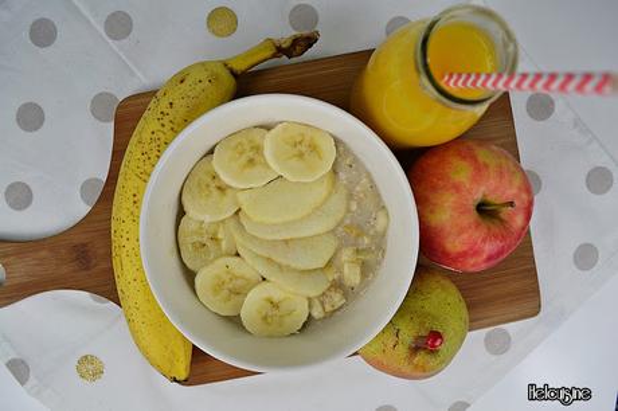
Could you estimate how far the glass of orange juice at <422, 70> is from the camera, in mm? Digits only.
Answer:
506
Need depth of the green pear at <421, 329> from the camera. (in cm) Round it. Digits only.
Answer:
57
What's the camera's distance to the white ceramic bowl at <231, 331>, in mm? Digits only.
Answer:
576
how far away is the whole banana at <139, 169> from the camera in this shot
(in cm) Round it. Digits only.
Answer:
58
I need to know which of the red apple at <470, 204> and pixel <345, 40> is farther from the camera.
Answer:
pixel <345, 40>
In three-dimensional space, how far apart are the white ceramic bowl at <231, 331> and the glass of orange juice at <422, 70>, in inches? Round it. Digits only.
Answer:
7
